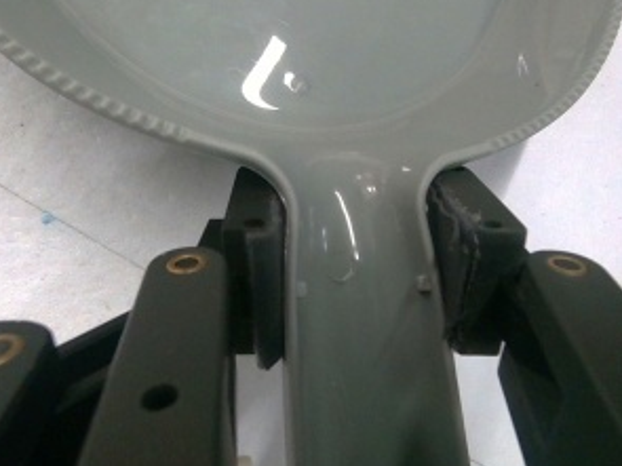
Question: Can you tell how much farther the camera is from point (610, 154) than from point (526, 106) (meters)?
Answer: 0.046 m

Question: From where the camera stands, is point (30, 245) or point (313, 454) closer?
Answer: point (313, 454)

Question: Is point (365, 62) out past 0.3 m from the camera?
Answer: no

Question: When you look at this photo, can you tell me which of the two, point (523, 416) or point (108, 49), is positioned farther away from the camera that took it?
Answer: point (108, 49)

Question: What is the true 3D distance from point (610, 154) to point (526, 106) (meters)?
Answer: 0.069 m

